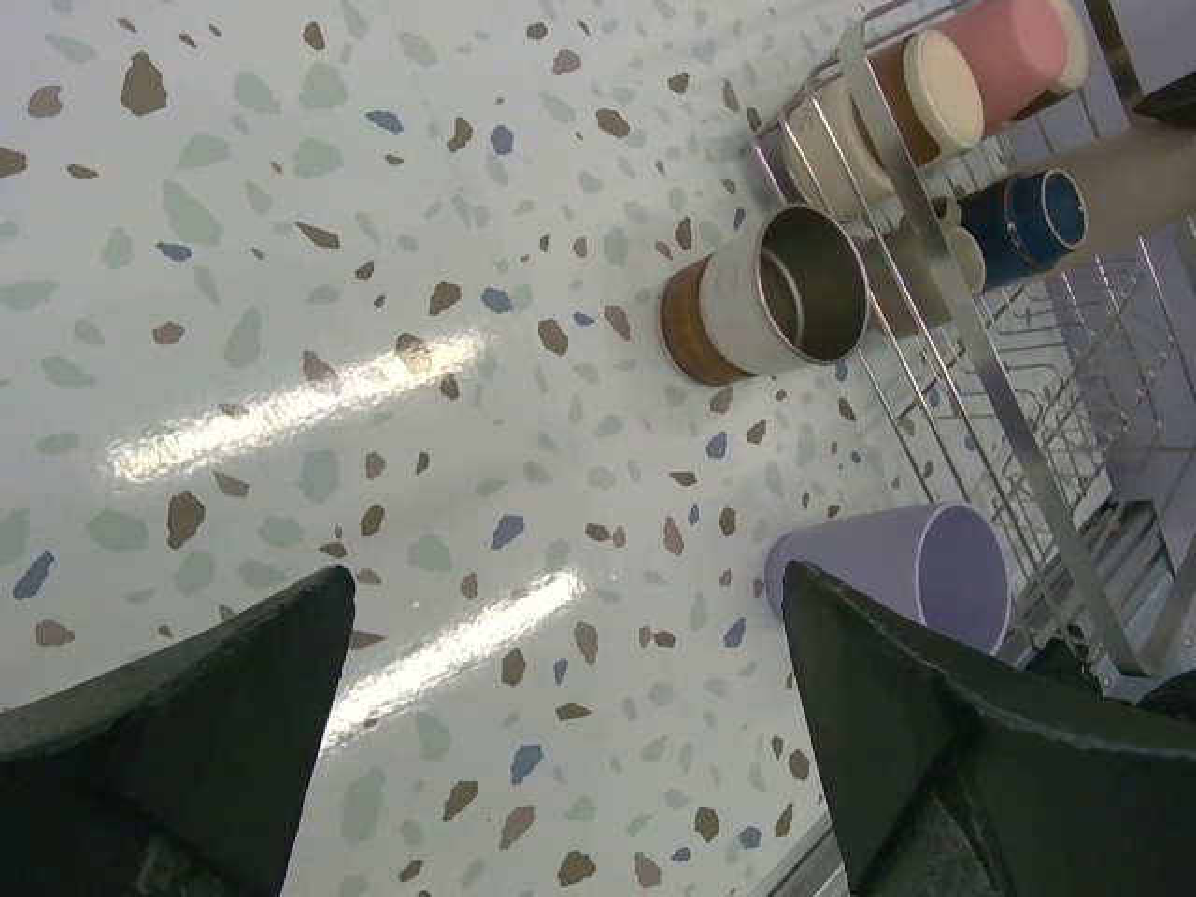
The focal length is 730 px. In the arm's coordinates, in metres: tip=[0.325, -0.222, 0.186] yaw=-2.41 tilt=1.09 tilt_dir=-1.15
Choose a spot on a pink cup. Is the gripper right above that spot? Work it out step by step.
Pink cup: at (1011, 42)
Where the gripper would land: (363, 575)
Offset right in the image ≈ 0.289 m
Offset up in the image ≈ 0.280 m
Image right, in the arm's axes = (cos(yaw), sin(yaw)) = (cos(-2.41), sin(-2.41)) = (-0.744, -0.668)
Image up, in the arm's axes = (-sin(yaw), cos(yaw)) = (0.668, -0.744)
Move = offset right · image right + offset up · image up = 0.289 · (-0.744, -0.668) + 0.280 · (0.668, -0.744) = (-0.028, -0.401) m
New position = tip + move = (0.325, -0.222) + (-0.028, -0.401) = (0.297, -0.623) m
Length of the move = √((-0.028)² + (-0.401)²) = 0.402 m
Lined up (within 0.02 m)? 0.402 ≥ 0.02, so no
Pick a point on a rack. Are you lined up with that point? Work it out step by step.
Rack: at (1023, 453)
Where the gripper would land: (363, 575)
Offset right in the image ≈ 0.314 m
Offset up in the image ≈ 0.064 m
Image right, in the arm's axes = (cos(yaw), sin(yaw)) = (cos(-2.41), sin(-2.41)) = (-0.744, -0.668)
Image up, in the arm's axes = (-sin(yaw), cos(yaw)) = (0.668, -0.744)
Move = offset right · image right + offset up · image up = 0.314 · (-0.744, -0.668) + 0.064 · (0.668, -0.744) = (-0.191, -0.257) m
New position = tip + move = (0.325, -0.222) + (-0.191, -0.257) = (0.134, -0.479) m
Length of the move = √((-0.191)² + (-0.257)²) = 0.320 m
Lined up (within 0.02 m)? 0.320 ≥ 0.02, so no
